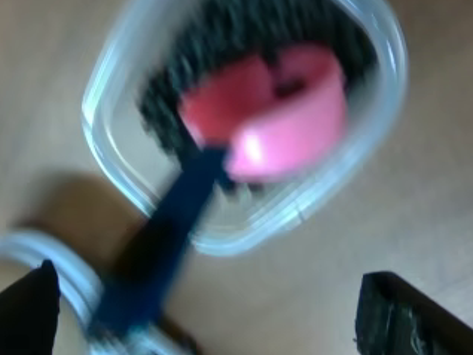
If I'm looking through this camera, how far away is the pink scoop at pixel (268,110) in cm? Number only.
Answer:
21.3
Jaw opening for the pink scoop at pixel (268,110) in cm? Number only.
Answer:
6.9
